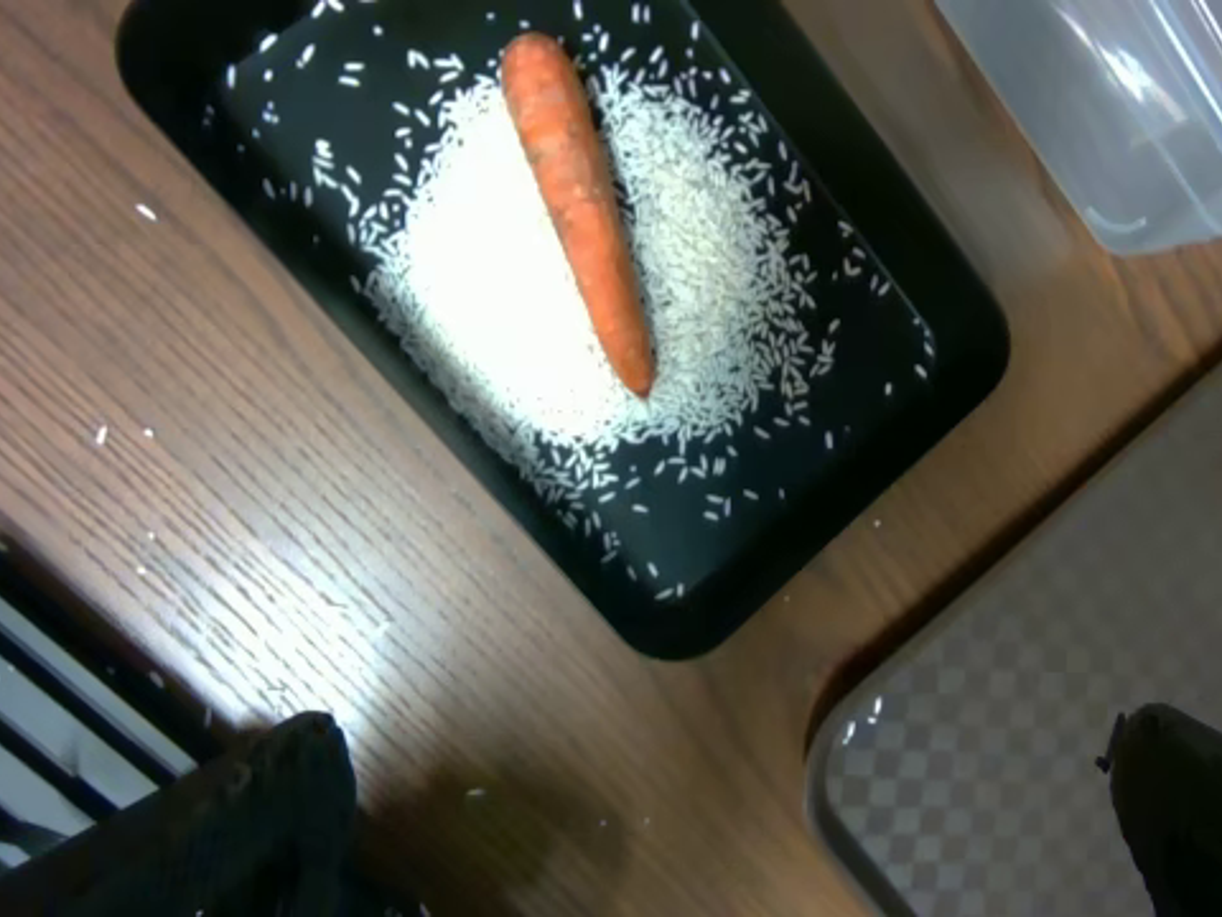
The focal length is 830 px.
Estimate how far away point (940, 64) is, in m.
0.343
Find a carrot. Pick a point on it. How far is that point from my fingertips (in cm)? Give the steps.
Where the fingertips would meet: pixel (718, 753), depth ≈ 9.5 cm
Carrot: pixel (548, 103), depth ≈ 28.0 cm
Forward = object depth − fingertip depth = 28.0 − 9.5 = 18.5 cm
Right of the fingertips ≈ -6.0 cm
Down from the fingertips ≈ -15.5 cm
Total distance = √(forward² + right² + down²) = √(18.5² + (-6.0)² + (-15.5)²) = 24.9 cm
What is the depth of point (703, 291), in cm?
32.0
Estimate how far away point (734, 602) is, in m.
0.320
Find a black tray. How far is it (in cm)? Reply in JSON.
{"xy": [920, 319], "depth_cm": 34.1}
